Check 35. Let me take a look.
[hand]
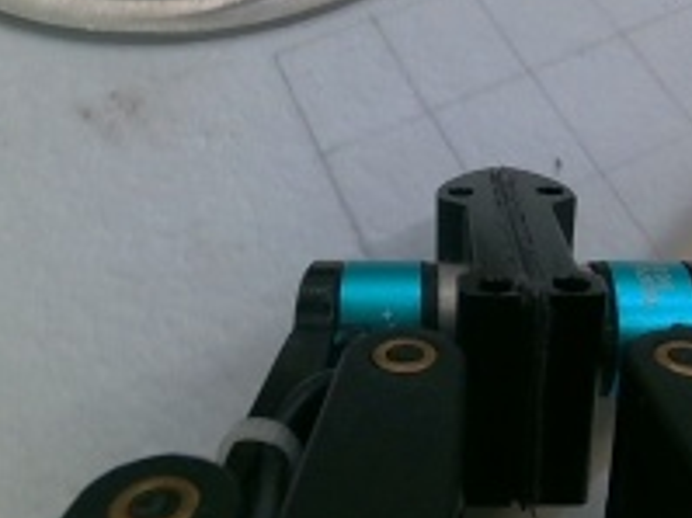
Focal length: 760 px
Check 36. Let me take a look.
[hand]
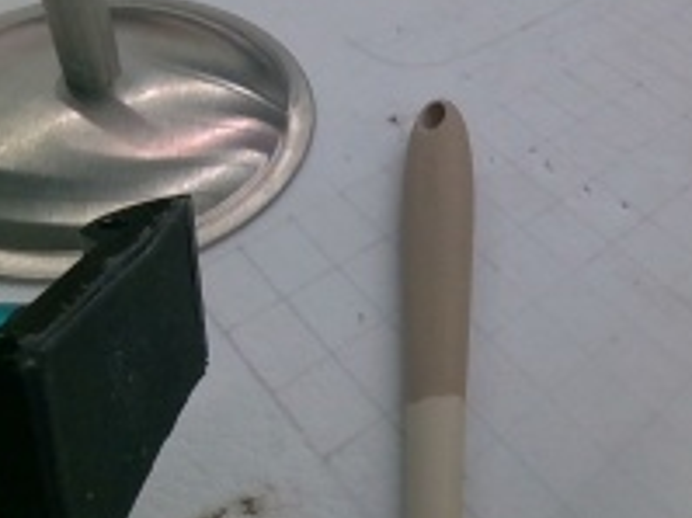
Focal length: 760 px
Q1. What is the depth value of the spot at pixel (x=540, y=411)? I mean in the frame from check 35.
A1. about 72 mm

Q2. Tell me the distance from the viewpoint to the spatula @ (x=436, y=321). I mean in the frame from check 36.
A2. about 213 mm

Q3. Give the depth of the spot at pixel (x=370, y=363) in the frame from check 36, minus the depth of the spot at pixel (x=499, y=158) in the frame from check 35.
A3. 92 mm

